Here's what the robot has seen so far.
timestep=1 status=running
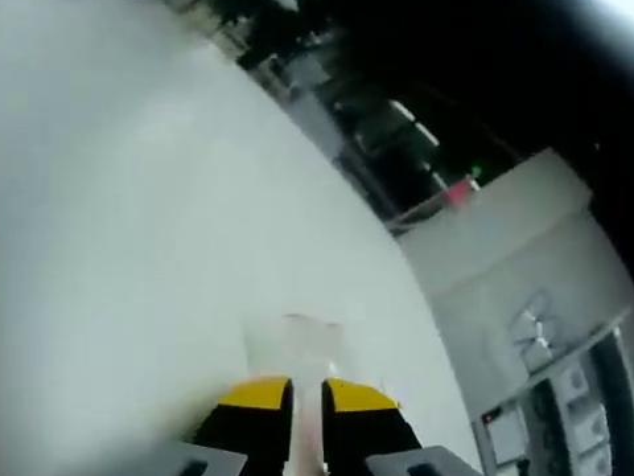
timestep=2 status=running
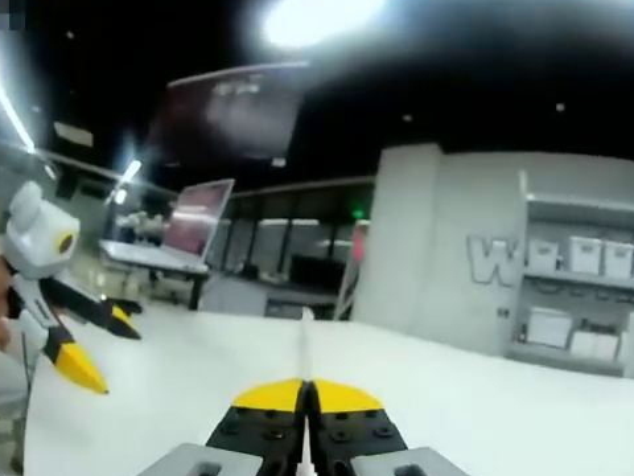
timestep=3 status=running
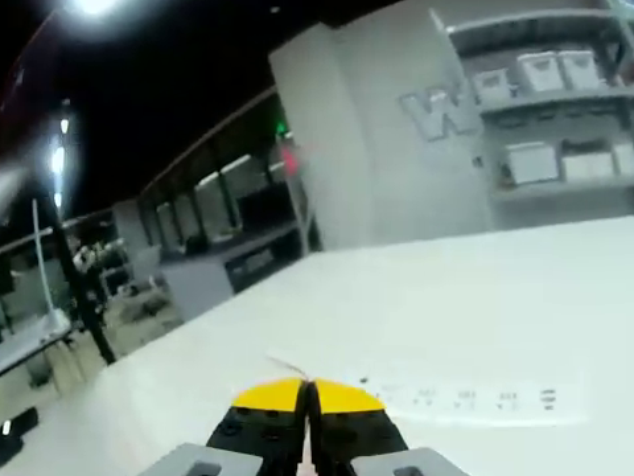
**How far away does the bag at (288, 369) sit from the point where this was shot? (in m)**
0.36 meters.

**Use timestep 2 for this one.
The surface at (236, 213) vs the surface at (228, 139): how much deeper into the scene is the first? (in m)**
4.66 meters.

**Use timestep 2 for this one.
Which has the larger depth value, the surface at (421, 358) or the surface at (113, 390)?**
The surface at (421, 358).

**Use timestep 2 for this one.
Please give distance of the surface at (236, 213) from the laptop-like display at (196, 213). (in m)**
4.80 meters.

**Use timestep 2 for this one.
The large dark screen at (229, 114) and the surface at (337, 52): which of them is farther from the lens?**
The surface at (337, 52).

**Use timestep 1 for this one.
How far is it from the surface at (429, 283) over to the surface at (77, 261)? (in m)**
2.93 meters.

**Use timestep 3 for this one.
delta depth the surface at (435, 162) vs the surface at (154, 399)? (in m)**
2.31 meters.

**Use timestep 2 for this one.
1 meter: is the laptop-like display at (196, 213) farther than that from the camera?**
Nope.

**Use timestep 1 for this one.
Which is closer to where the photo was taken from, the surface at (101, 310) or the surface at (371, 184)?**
The surface at (101, 310).

